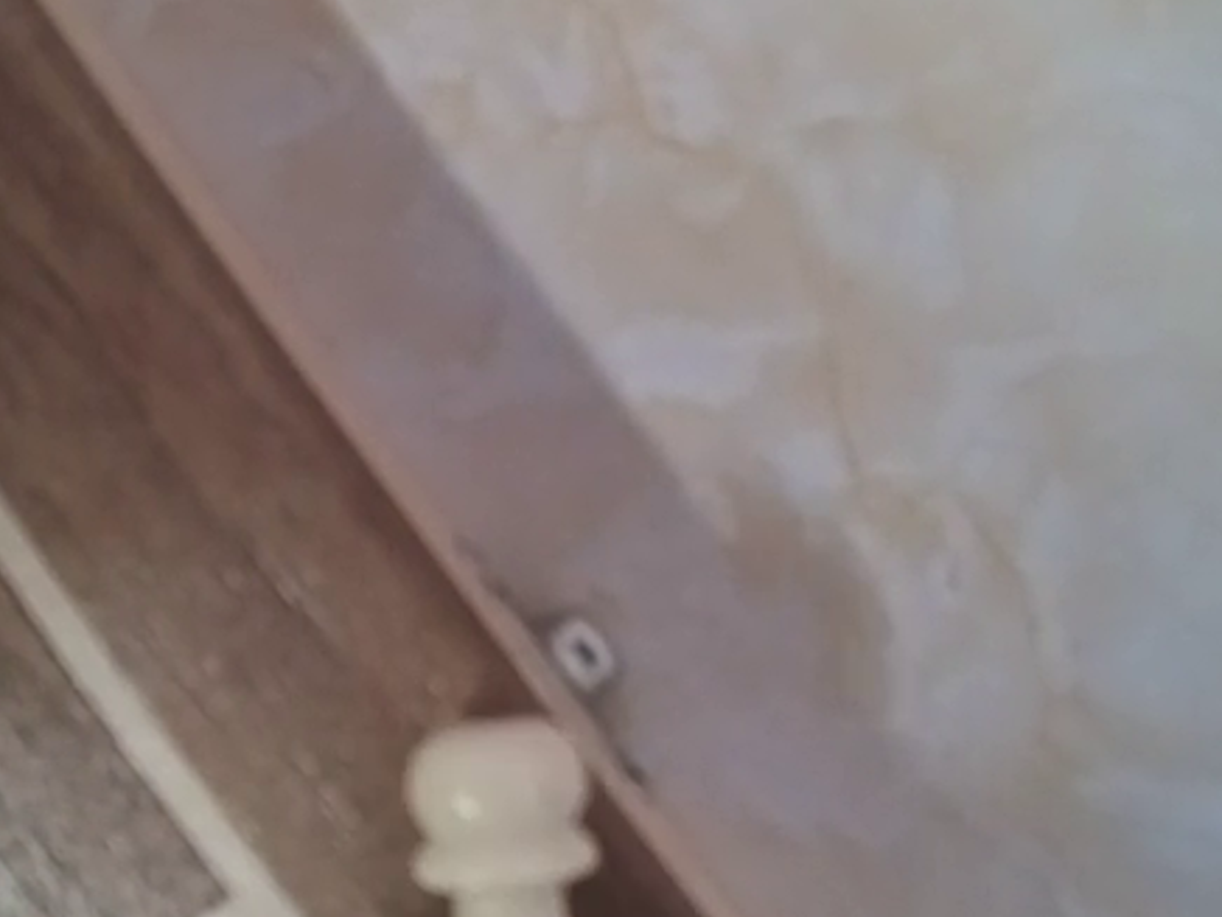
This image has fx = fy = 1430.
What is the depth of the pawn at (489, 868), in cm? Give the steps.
Actual size ≈ 1.2 cm
Opposite edges: (417, 875), (598, 860)
Apparent size = √((598 − 417)² + (875 − 860)²) = 182 px
Distance = focal length × actual size / apparent size = 1430 × 1.2 / 182 = 9.4 cm
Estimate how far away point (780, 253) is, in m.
0.124
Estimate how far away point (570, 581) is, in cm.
12.3
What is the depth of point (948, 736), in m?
0.120
